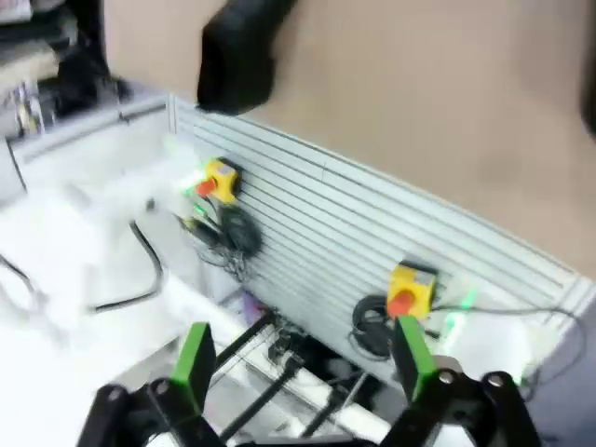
The spot at (245, 265) is less than 2000 mm from camera, true? Answer: yes
The spot at (308, 259) is less than 2000 mm from camera, true? Answer: yes
The spot at (182, 257) is less than 2000 mm from camera, true? Answer: yes
The spot at (140, 126) is less than 450 mm from camera, true? Answer: no
